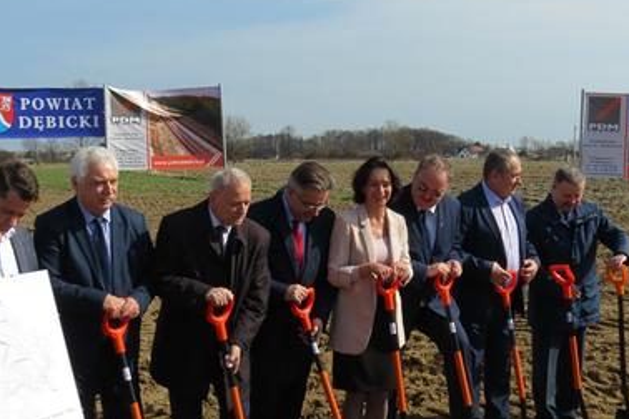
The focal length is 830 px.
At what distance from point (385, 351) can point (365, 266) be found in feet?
1.70

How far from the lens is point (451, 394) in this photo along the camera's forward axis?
506 centimetres

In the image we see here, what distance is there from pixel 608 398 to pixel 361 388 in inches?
103

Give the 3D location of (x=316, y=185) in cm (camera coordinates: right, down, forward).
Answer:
(1, -12, 426)

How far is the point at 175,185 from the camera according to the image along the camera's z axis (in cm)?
3387

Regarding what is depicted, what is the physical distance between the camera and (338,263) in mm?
4478

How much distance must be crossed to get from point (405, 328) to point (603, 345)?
11.3 feet

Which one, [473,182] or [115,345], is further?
[473,182]

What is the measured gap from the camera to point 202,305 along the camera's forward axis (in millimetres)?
4007

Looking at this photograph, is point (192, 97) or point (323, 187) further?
point (192, 97)

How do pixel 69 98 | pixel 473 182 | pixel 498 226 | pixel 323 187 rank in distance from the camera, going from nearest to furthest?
pixel 323 187 → pixel 498 226 → pixel 69 98 → pixel 473 182

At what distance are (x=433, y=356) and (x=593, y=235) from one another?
2336mm

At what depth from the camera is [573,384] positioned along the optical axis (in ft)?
18.2

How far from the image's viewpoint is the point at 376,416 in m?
4.63

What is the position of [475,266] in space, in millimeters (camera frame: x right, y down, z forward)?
(979, 350, 5026)

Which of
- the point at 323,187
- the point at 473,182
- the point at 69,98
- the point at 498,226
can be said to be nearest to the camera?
the point at 323,187

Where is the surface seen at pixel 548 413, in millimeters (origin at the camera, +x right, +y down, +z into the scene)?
(1560, 1361, 5429)

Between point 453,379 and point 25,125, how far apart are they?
7526mm

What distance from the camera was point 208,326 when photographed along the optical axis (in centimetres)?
416

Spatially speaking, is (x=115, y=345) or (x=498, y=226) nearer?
(x=115, y=345)

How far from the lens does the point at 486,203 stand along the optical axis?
5215 mm

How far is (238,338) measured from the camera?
414 cm

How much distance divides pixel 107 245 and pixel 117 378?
2.22ft
